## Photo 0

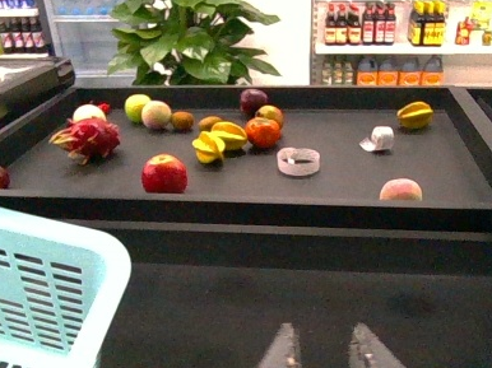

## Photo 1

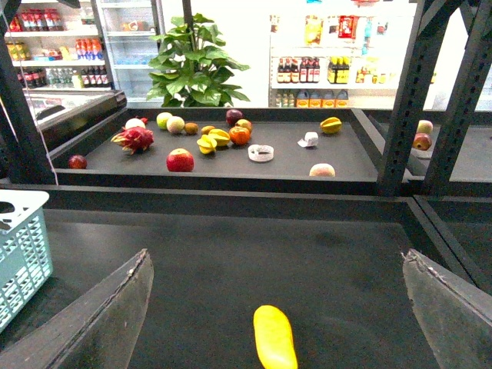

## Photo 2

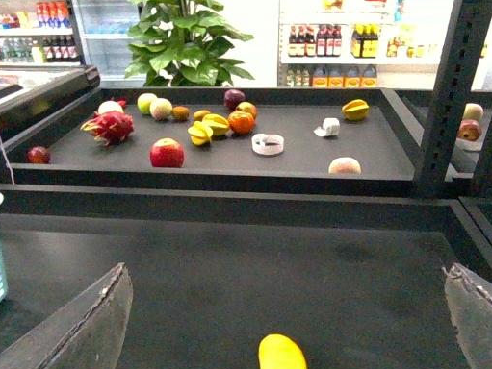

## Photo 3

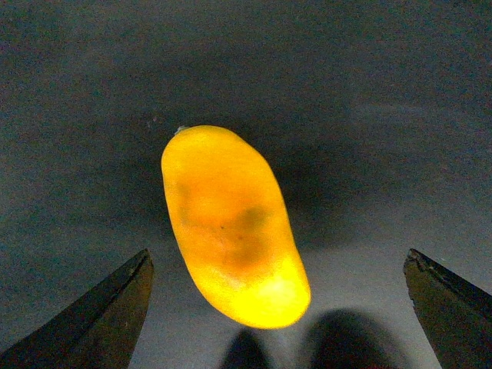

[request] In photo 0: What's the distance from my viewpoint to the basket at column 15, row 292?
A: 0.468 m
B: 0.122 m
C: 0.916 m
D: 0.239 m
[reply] A: 0.468 m
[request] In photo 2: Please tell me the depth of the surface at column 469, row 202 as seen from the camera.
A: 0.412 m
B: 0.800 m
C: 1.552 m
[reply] B: 0.800 m
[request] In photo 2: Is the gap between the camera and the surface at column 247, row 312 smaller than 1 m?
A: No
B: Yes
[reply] B: Yes
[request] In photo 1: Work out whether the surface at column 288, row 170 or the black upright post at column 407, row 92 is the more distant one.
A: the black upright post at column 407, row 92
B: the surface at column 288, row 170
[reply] B: the surface at column 288, row 170
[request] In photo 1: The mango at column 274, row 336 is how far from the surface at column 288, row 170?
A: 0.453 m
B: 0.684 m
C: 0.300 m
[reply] B: 0.684 m
